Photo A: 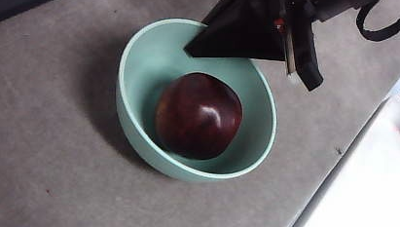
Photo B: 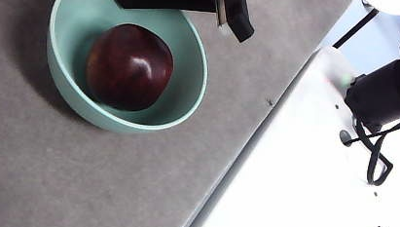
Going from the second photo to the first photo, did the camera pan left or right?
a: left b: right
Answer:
a
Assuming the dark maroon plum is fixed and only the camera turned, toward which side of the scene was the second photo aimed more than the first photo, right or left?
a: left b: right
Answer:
b
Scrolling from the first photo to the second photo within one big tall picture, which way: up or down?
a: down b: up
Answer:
a
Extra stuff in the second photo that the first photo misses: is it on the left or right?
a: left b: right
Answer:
b
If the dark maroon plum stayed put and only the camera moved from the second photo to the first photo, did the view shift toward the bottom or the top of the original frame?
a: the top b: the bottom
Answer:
a
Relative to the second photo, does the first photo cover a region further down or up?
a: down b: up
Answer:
b
